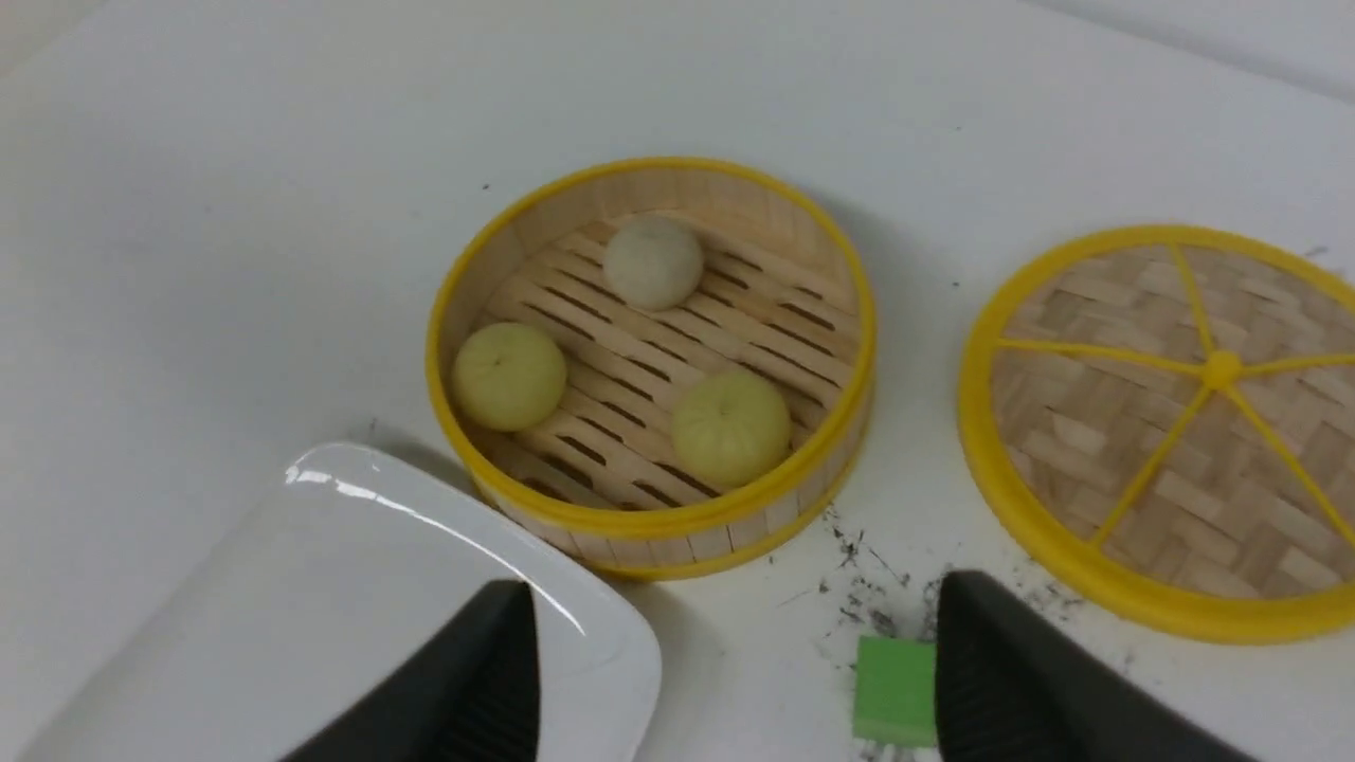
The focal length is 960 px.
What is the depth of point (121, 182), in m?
0.666
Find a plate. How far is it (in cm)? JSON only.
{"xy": [350, 594], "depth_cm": 47.3}
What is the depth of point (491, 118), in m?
0.655
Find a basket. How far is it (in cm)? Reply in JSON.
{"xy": [657, 520], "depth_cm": 40.8}
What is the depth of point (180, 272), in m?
0.612
